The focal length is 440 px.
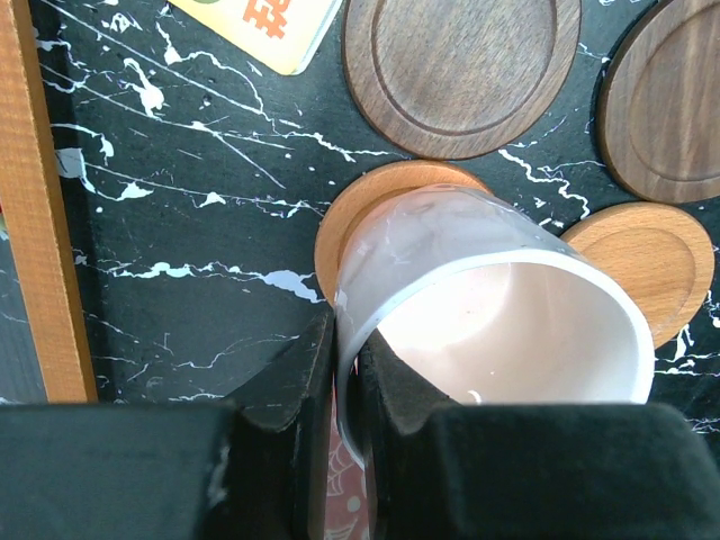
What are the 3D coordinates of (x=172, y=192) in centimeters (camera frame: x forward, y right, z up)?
(19.2, -7.8, 3.5)

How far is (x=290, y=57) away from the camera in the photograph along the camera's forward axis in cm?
16.2

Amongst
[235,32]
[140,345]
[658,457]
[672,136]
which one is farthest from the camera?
[140,345]

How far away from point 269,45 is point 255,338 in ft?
0.446

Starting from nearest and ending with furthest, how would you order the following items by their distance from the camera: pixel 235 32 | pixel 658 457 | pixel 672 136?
pixel 658 457
pixel 235 32
pixel 672 136

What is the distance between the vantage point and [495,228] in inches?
4.67

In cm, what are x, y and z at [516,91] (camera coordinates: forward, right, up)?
(17.2, 6.5, 7.1)

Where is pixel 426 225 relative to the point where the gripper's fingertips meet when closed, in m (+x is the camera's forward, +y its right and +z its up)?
(-0.019, 0.024, 0.033)

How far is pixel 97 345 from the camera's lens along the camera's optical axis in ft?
0.742

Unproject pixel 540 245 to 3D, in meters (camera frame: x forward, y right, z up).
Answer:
(0.108, 0.046, 0.007)

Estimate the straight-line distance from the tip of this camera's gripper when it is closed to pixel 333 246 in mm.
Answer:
59

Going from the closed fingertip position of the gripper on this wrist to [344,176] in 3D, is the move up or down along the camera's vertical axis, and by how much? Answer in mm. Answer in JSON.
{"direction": "up", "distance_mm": 61}

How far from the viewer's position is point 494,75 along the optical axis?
0.170m

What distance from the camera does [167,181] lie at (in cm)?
19.0

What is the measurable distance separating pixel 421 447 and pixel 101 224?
0.200m

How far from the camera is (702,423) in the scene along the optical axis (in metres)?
0.269

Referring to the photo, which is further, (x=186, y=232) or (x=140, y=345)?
(x=140, y=345)

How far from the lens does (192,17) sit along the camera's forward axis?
162mm

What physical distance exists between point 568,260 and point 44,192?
0.181m

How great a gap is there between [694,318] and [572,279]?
151 mm

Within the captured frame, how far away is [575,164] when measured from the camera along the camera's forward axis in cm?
19.3

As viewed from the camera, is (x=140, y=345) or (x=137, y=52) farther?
(x=140, y=345)

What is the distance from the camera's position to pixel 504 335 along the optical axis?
18.2 cm

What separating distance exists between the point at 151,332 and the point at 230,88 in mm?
127

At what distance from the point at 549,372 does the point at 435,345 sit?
0.052 meters

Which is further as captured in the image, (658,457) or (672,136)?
(672,136)

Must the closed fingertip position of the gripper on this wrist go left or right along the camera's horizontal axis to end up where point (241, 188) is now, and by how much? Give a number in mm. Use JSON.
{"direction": "left", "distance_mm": 46}
